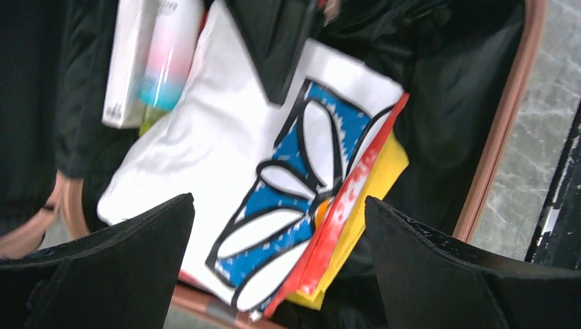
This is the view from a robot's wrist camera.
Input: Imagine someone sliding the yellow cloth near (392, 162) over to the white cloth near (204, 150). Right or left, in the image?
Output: left
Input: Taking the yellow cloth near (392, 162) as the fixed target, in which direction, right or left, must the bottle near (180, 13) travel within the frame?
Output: right
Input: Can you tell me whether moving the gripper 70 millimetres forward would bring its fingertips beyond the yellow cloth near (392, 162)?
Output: no
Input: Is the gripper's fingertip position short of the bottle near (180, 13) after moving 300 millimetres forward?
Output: no
